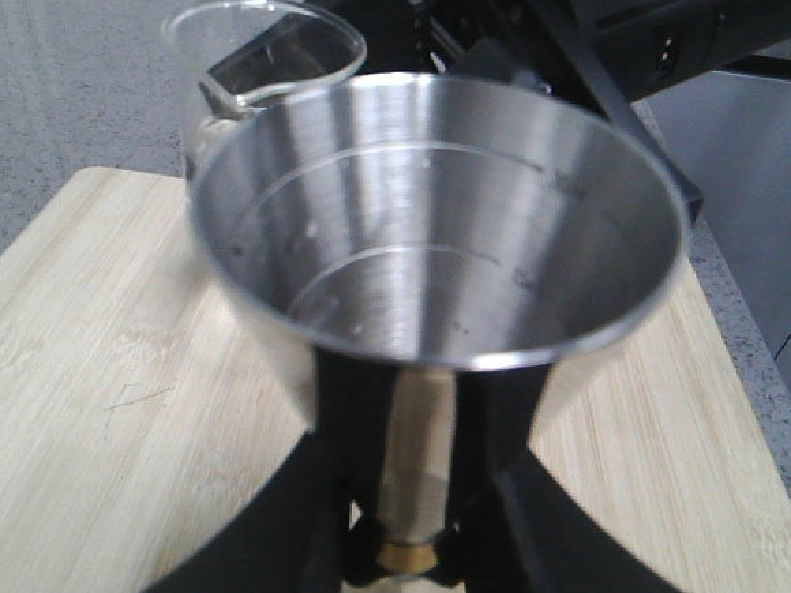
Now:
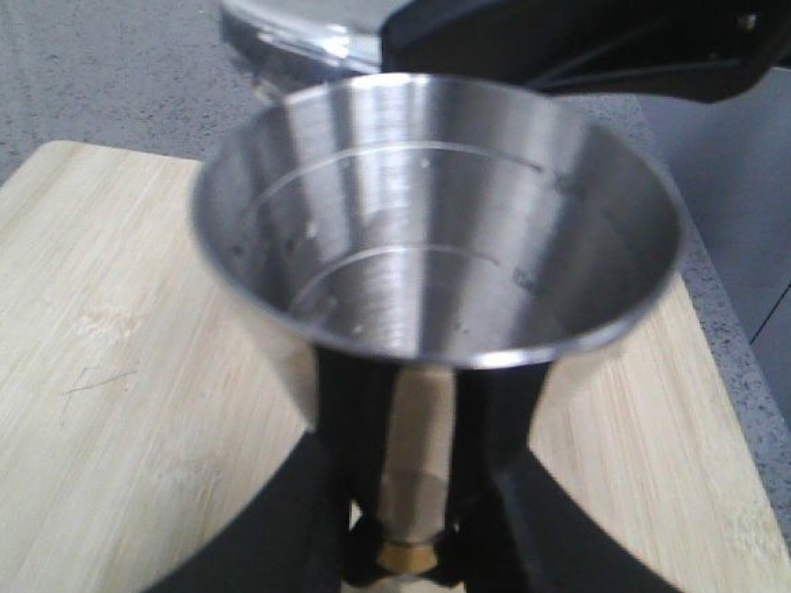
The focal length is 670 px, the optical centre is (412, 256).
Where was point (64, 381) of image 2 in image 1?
[106, 397]
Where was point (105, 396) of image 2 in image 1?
[145, 411]
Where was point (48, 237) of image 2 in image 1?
[87, 259]
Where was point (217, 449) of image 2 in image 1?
[253, 461]
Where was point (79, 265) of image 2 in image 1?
[117, 285]
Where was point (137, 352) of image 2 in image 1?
[174, 369]
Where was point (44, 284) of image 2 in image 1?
[84, 304]
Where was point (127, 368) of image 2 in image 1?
[165, 384]
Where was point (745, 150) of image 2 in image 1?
[762, 166]
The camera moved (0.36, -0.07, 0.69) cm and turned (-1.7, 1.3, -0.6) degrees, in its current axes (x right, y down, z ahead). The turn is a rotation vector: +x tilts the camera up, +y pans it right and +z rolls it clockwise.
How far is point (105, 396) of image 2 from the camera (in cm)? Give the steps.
In image 1: (145, 411)
Lens distortion: small
Without the rotation = (145, 411) rotated by (1.7, -1.3, 0.6) degrees = (127, 389)
Parallax in x = 127 - 105 = 22 px
Pixels from centre = 127 - 412 = -285 px
Depth = (focal length · move right - pixels from centre · move ahead) / parallax = (670 · 0.36 - (-285) · 0.69) / 22 = (241.2 - (-196.65)) / 22 = 437.85 / 22 = 19.9 cm
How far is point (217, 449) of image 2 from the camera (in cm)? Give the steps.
In image 1: (253, 461)
Lens distortion: small
Without the rotation = (253, 461) rotated by (1.7, -1.3, 0.6) degrees = (236, 439)
Parallax in x = 236 - 217 = 19 px
Pixels from centre = 236 - 412 = -176 px
Depth = (focal length · move right - pixels from centre · move ahead) / parallax = (670 · 0.36 - (-176) · 0.69) / 19 = (241.2 - (-121.44)) / 19 = 362.64 / 19 = 19.1 cm
